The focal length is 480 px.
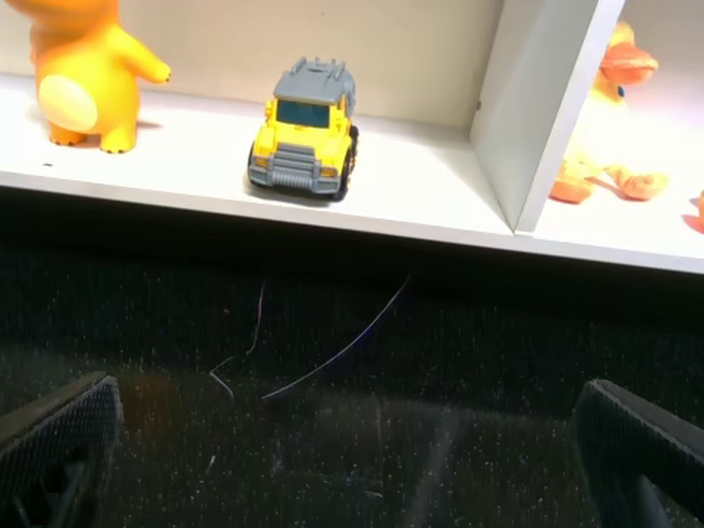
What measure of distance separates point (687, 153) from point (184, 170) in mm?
410

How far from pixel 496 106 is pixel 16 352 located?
1.235 ft

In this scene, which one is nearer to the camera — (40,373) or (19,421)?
(19,421)

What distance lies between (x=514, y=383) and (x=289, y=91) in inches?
9.22

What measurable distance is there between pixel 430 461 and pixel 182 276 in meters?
0.229

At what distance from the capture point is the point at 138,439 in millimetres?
248

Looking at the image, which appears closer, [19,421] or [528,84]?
[19,421]

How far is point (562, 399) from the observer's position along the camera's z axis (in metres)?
0.317

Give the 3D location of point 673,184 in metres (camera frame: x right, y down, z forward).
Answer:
(0.257, -0.064, 0.398)

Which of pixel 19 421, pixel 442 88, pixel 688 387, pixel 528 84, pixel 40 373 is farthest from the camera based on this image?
pixel 442 88

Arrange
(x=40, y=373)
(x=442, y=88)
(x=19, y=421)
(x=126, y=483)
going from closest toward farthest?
(x=19, y=421) < (x=126, y=483) < (x=40, y=373) < (x=442, y=88)

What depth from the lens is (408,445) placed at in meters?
0.271

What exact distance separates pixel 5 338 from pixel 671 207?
0.470 m

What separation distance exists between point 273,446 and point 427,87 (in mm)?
338

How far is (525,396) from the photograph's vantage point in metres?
0.315

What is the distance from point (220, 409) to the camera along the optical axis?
10.68 inches

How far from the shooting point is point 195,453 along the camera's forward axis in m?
0.246

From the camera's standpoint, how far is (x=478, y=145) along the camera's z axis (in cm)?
40.4

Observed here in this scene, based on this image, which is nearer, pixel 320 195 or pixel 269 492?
pixel 269 492

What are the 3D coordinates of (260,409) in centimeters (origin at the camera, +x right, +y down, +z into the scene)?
(-5.4, 8.6, 27.5)

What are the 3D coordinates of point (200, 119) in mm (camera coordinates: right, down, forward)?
(-130, -124, 398)

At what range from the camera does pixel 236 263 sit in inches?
15.45

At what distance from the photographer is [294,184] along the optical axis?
0.916 ft
